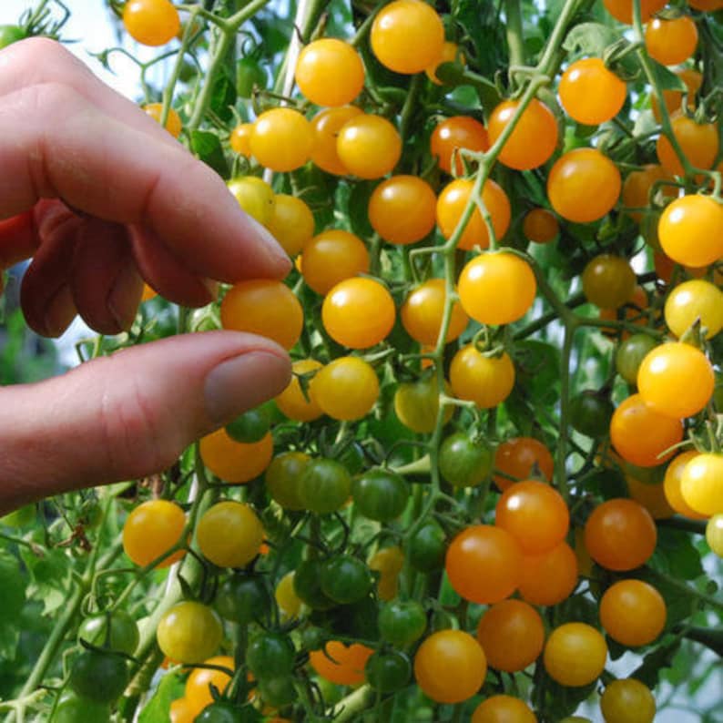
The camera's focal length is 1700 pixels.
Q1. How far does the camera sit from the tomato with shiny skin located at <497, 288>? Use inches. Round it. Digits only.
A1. 12

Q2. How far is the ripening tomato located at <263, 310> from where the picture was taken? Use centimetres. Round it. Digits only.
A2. 30

